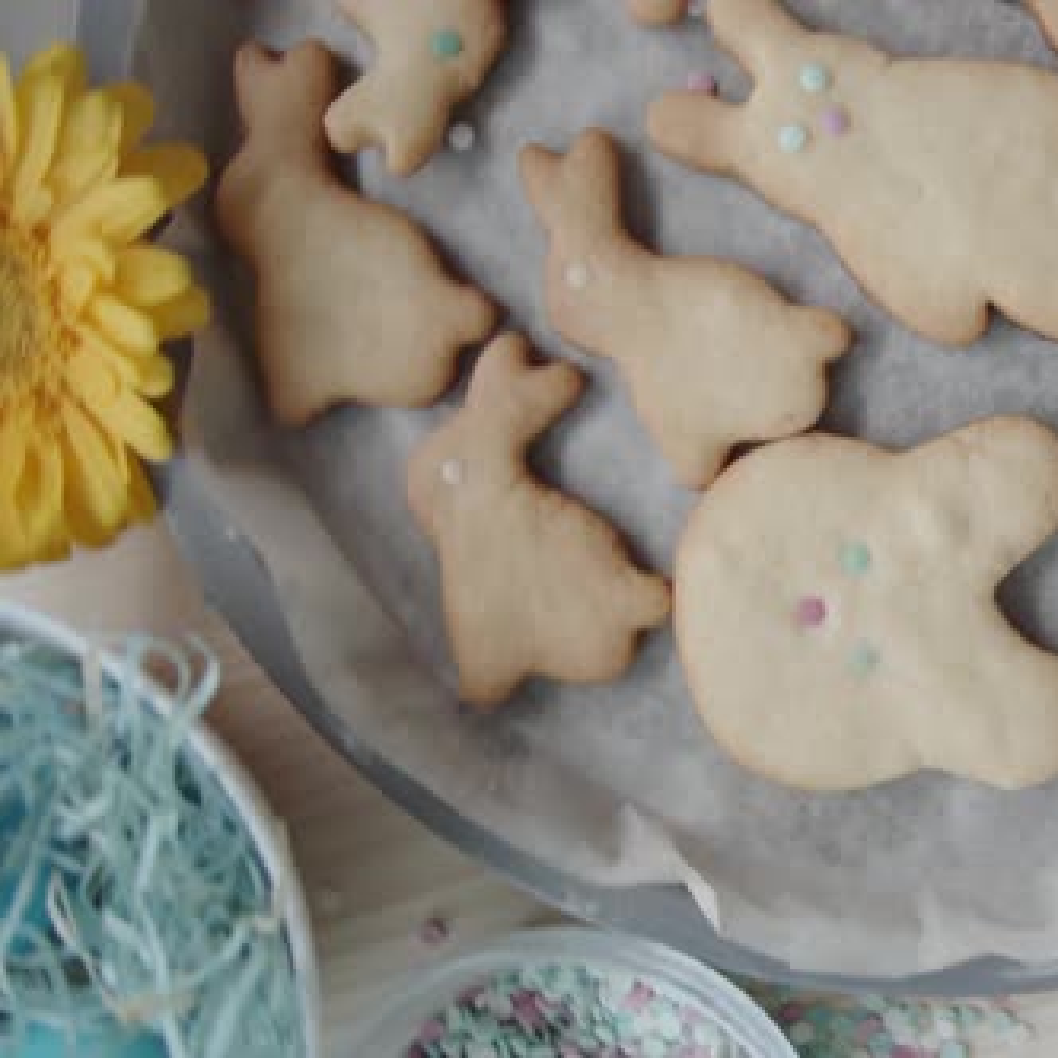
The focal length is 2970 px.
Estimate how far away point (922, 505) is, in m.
0.581
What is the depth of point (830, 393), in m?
0.591
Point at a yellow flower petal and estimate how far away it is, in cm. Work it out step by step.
Position in the image: (36, 144)
Edge pixels: (27, 224), (43, 55)
Apparent span = sqrt((43 - 27)**2 + (224 - 55)**2) = 170 px
Actual span ~ 3.0 cm
Distance from the camera = focal length * actual span / apparent span = 2970 * 3.0 / 170 = 52.4 cm
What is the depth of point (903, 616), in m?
0.582
